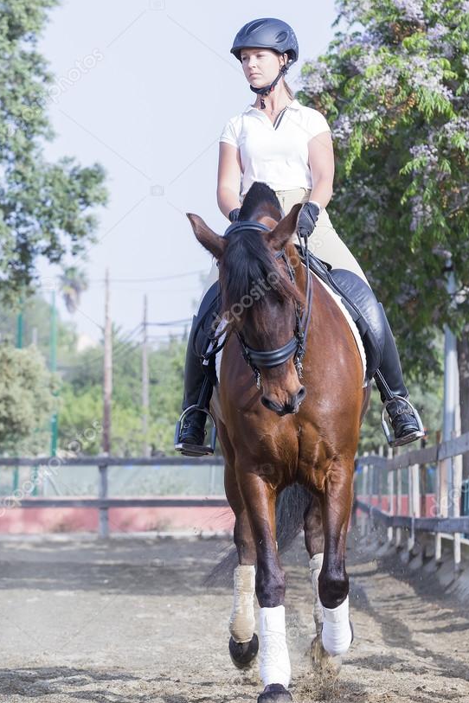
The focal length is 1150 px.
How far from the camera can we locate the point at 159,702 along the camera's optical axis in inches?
239

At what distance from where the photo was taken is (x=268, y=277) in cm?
493

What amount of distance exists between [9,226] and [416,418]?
17.2 m

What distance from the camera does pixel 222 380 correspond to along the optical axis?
5.78 metres

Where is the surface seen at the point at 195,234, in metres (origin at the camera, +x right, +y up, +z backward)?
(-0.18, 0.53, -5.27)

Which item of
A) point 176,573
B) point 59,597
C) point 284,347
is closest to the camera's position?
point 284,347

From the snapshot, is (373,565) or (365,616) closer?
(365,616)

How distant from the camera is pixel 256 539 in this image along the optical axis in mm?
5695

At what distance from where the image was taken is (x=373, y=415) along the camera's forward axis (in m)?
47.4

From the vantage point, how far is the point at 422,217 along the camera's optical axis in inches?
506

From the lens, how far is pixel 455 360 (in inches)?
855

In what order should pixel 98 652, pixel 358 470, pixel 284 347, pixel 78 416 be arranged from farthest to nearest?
pixel 78 416 → pixel 358 470 → pixel 98 652 → pixel 284 347

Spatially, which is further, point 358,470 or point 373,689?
point 358,470

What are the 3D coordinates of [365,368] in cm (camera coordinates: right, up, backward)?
(72, -9, -632)

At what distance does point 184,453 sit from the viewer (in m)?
6.99

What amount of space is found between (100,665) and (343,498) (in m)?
2.90

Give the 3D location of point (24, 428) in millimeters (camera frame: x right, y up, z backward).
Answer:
(-7777, -2854, -42681)

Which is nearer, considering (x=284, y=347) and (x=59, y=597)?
(x=284, y=347)

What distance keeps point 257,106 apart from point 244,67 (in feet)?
0.78

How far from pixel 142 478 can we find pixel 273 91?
43.7 meters

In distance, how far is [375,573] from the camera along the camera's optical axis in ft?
53.4

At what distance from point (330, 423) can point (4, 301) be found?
18.7 m

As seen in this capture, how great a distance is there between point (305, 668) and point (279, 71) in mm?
3699
